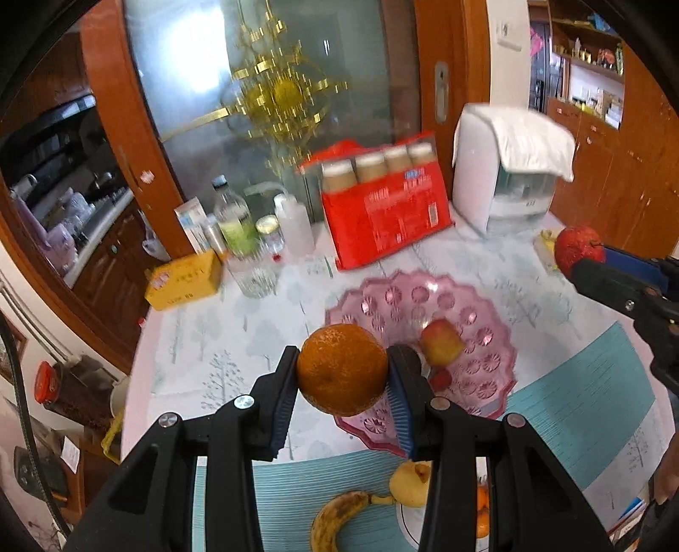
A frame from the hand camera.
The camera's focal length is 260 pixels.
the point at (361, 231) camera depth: 46.1 cm.
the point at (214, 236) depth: 53.2 cm.
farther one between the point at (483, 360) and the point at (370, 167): The point at (370, 167).
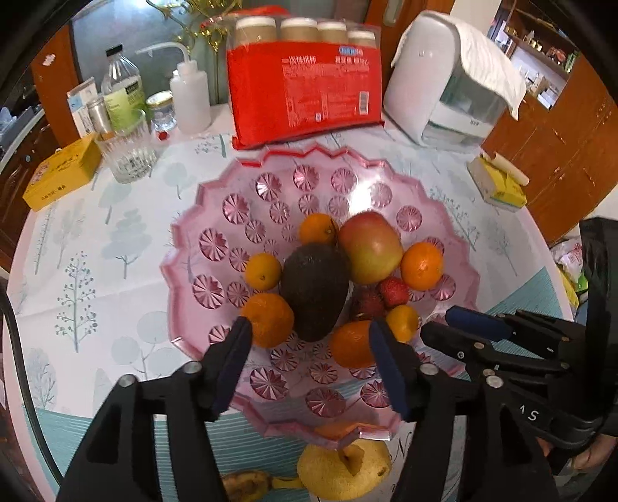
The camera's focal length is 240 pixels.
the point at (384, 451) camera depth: 12.9 cm.
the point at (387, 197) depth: 25.1 cm.
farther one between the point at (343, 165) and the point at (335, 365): The point at (343, 165).
